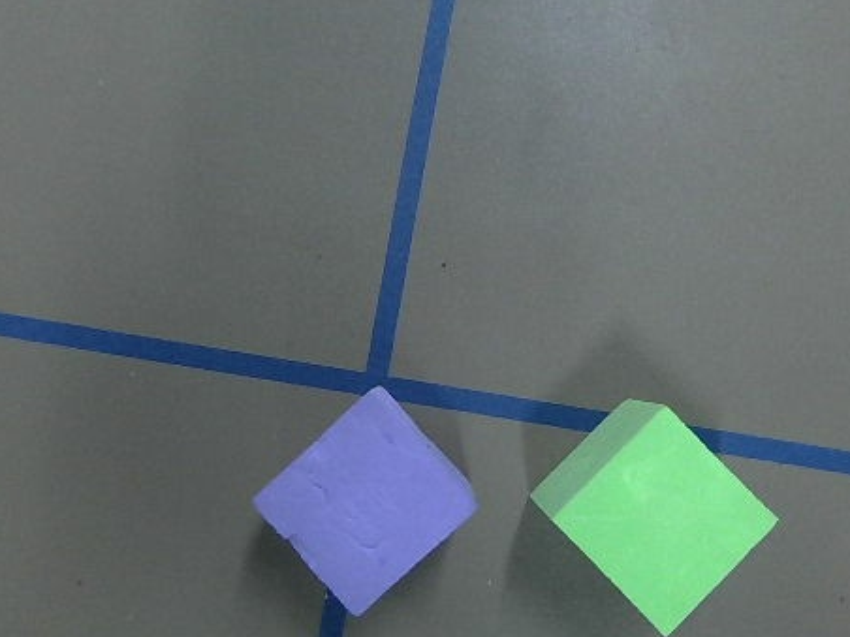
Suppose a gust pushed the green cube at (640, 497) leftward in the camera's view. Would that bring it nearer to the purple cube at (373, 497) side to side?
yes
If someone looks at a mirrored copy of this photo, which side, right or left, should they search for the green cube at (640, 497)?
left
